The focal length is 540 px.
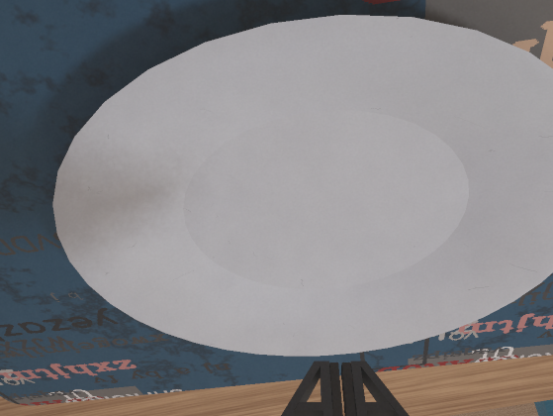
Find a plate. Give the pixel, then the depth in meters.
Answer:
(330, 185), 0.185 meters

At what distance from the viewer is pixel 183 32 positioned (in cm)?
14.2

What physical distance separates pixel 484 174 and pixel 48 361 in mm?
248

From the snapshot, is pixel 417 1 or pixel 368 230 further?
pixel 368 230

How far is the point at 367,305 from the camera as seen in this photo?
0.795 feet

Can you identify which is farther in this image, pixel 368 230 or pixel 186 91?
pixel 368 230

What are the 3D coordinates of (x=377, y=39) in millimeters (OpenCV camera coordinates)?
(24, -40, 125)

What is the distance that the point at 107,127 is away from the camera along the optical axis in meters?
0.144

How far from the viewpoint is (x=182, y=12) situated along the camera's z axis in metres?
0.137

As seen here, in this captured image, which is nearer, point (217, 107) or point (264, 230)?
point (217, 107)

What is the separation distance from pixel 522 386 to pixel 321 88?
0.301 metres

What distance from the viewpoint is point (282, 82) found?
141mm

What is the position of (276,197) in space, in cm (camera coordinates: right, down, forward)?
(0.0, -0.4, 18.9)

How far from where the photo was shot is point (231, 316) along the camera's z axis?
0.240 m

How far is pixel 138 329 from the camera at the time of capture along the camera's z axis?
0.273m

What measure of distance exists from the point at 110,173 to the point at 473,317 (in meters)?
0.165

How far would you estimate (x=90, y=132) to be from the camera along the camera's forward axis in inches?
5.68

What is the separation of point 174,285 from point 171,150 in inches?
3.02
